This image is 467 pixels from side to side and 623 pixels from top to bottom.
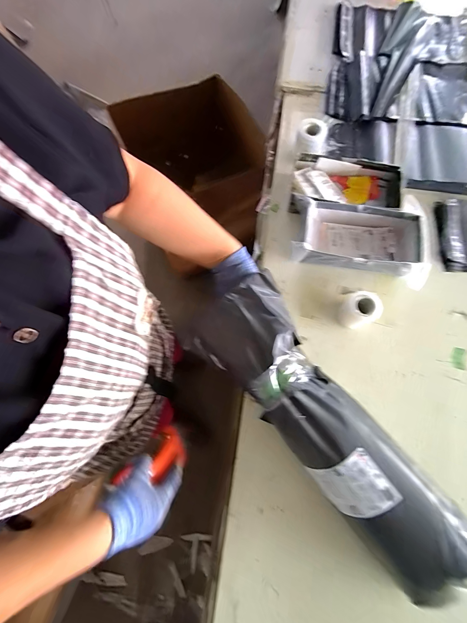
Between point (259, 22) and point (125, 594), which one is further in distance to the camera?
point (259, 22)

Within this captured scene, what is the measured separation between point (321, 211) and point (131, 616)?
1565 mm

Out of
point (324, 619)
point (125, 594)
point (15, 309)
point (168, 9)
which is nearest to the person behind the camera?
point (15, 309)

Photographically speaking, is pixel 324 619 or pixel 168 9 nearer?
pixel 324 619

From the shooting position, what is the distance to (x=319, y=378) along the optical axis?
376 millimetres

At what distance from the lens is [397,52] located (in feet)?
2.06

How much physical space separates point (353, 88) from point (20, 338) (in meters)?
0.85

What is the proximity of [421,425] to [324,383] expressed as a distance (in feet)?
0.76

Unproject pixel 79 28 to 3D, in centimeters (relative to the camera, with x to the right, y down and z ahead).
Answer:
(-102.9, -188.4, 179.1)

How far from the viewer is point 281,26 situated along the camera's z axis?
5.645 ft

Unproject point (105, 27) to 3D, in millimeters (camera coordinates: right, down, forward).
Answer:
(-840, -1867, 1768)

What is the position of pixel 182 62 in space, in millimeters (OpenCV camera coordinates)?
(-338, -1664, 1796)

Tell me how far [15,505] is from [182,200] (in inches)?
15.09

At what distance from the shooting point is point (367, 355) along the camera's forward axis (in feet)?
1.65

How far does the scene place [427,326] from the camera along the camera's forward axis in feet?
1.66

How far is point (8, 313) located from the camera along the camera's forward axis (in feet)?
0.58

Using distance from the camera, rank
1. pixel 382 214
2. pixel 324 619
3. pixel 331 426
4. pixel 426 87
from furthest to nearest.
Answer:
pixel 426 87 > pixel 382 214 > pixel 324 619 > pixel 331 426

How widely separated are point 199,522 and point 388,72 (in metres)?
1.66

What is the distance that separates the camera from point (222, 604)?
399 mm

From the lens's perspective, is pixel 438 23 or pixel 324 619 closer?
pixel 324 619

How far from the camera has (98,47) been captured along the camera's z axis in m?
1.86

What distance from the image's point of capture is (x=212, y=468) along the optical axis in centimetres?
115.5

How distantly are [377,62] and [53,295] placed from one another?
2.888 ft
